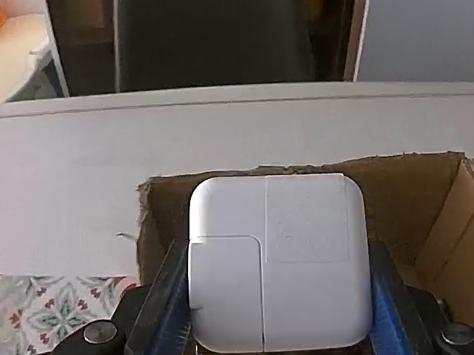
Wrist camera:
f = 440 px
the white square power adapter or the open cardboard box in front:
The white square power adapter
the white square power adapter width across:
4.2 centimetres
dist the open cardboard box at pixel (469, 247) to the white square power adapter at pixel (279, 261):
26.0 centimetres
